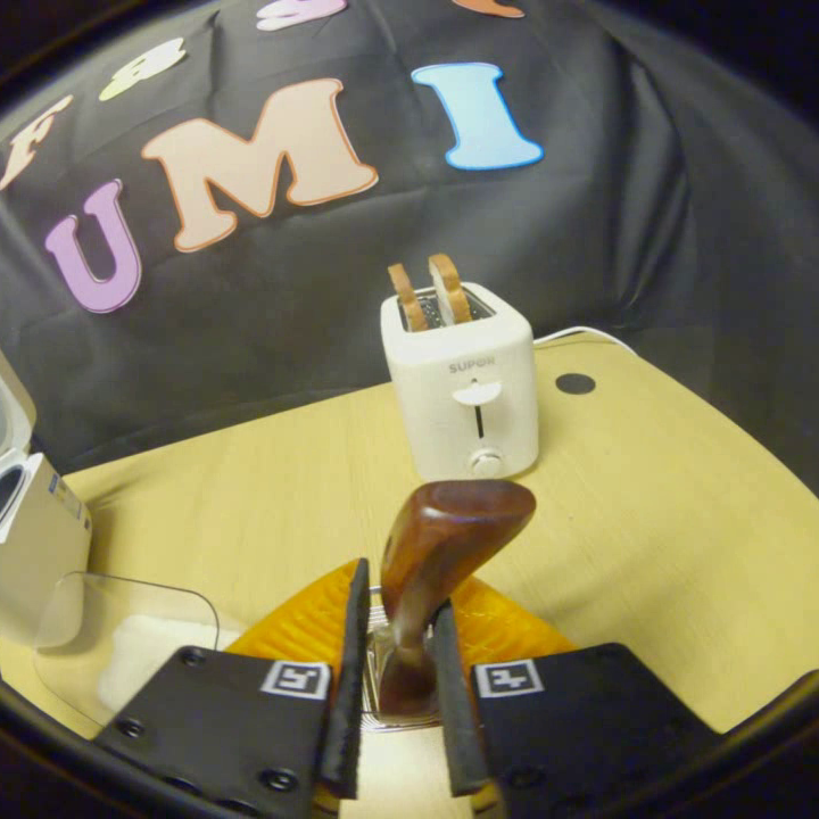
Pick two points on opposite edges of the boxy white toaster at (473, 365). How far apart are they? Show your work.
Physical span ≈ 11.7 cm
Endpoints: (391, 377), (534, 357)
Span in pixels = √((534 - 391)² + (377 - 357)²) = 144 px
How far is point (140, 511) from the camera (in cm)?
41.8
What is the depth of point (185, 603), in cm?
27.6
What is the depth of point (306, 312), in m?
0.602
